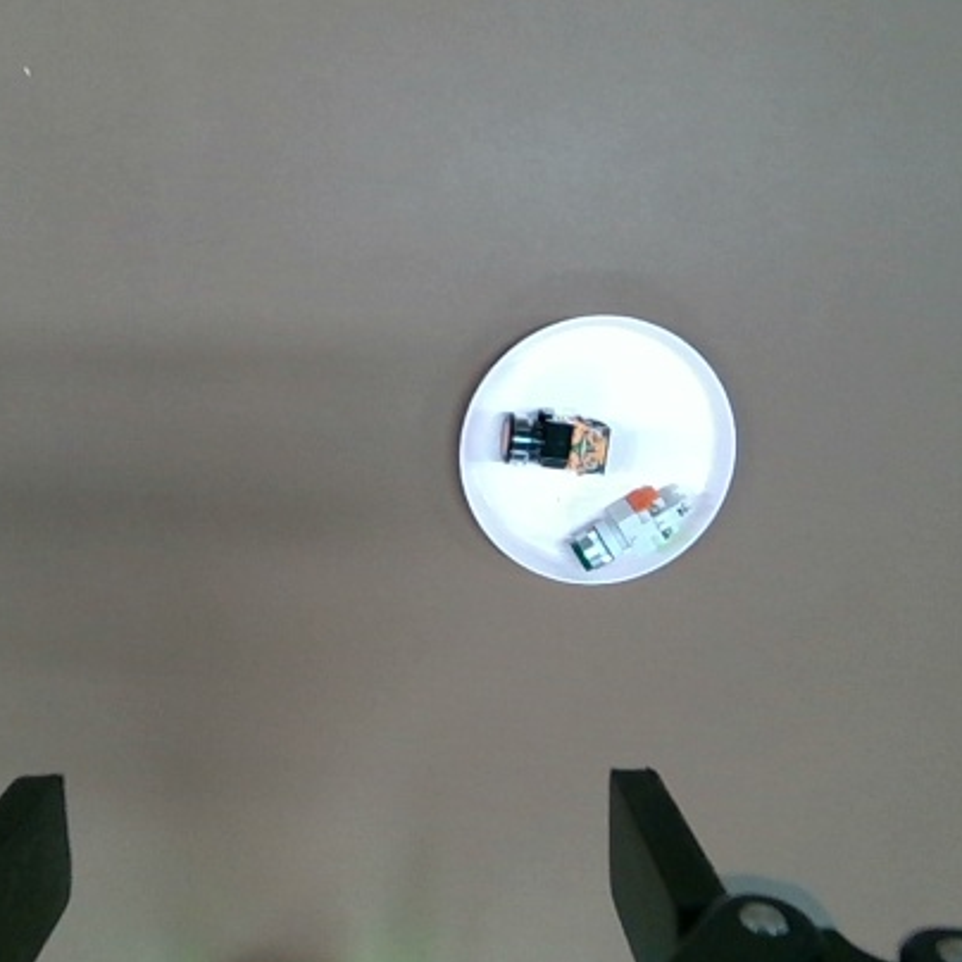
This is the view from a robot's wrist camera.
the depth at the white plate at 622,372? No need to be exact.
Answer: 61 cm
Width of the white plate at 622,372 please. No need to be exact.
Answer: 19 cm
